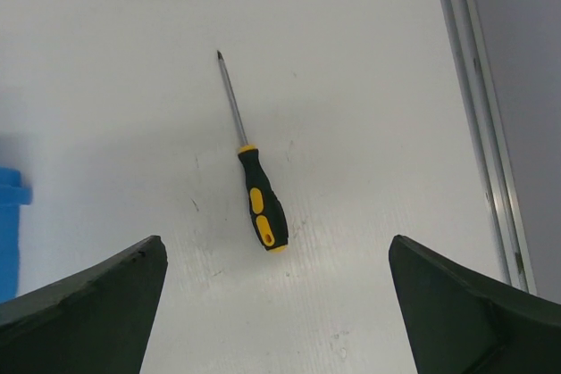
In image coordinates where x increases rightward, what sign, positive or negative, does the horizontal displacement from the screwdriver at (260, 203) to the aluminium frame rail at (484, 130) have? positive
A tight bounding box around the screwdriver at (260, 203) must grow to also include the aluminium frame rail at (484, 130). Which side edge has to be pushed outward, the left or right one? right
